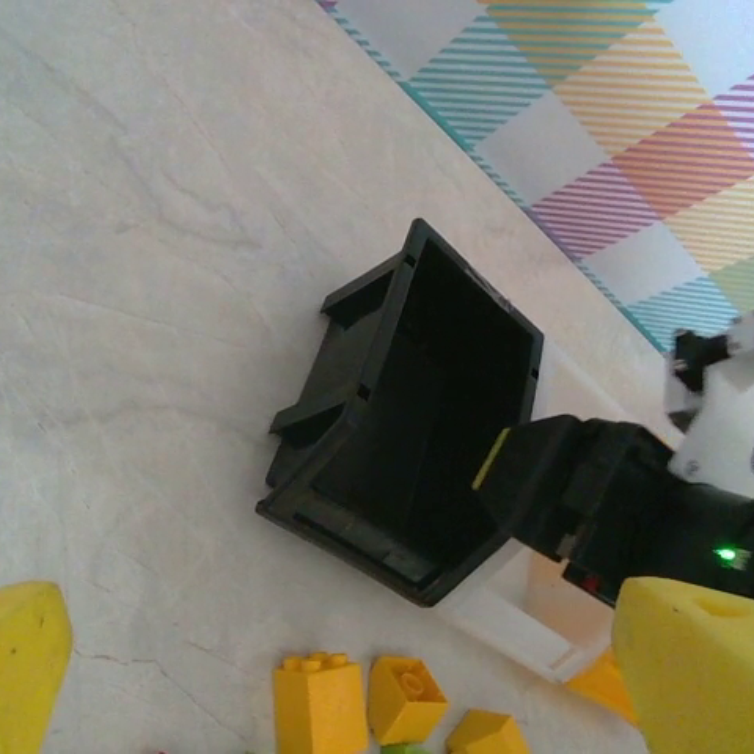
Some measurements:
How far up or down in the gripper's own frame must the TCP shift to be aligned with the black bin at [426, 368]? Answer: down 112 millimeters
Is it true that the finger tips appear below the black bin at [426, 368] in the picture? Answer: yes
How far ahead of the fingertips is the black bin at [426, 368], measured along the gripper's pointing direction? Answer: about 328 millimeters
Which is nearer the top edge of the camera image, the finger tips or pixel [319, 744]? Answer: the finger tips
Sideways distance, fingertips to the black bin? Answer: right 65 millimeters
